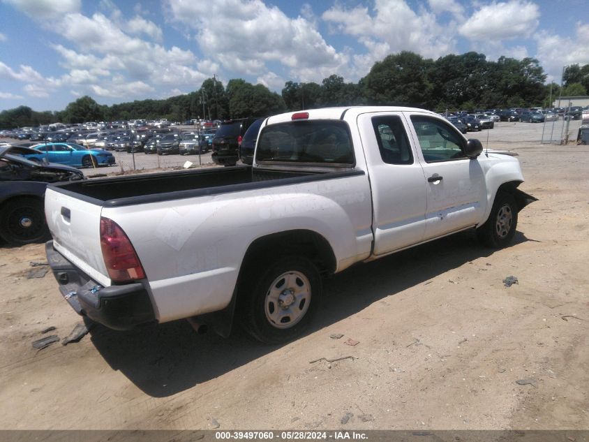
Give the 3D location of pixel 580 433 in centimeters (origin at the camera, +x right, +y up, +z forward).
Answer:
(169, -126, 246)

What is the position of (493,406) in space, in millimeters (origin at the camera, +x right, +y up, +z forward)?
(1296, -1212, 2706)

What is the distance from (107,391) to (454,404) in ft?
8.12

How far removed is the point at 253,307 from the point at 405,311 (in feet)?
5.37

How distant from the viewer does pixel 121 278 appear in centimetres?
266

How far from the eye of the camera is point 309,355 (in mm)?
3385

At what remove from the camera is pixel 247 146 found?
1174 cm

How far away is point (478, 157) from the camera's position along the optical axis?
5174mm

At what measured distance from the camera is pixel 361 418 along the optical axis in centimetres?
265

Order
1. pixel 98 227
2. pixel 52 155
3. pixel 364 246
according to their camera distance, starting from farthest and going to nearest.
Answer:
pixel 52 155
pixel 364 246
pixel 98 227

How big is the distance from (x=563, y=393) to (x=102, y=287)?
322 centimetres

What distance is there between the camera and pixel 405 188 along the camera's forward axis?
13.6ft

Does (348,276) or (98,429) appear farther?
(348,276)

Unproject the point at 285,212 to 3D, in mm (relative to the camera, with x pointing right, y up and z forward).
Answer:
(-68, 66, 3252)

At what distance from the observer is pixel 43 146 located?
22.5m

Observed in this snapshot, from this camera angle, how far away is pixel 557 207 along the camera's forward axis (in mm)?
8003

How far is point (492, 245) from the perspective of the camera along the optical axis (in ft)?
18.6

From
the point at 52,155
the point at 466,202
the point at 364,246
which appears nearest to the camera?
the point at 364,246

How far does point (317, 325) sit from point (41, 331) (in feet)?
8.74

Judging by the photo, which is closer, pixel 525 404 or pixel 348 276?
pixel 525 404

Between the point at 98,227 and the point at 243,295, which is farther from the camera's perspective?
the point at 243,295

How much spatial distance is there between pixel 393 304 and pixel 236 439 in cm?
224

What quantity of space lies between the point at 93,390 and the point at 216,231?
1.54 metres
